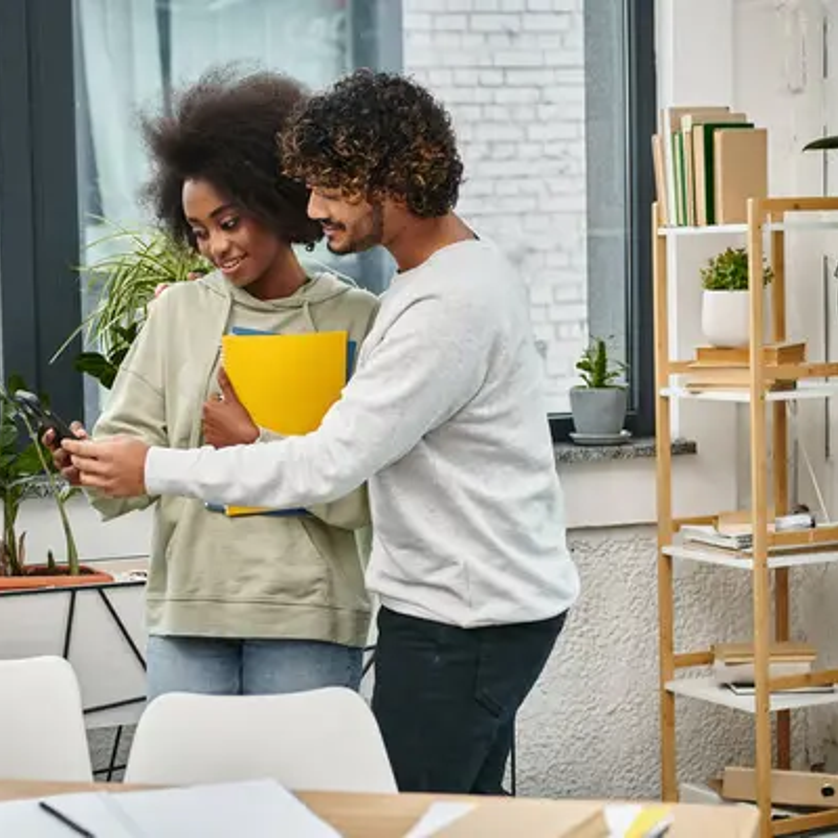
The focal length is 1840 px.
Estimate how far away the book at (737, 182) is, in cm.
399.2
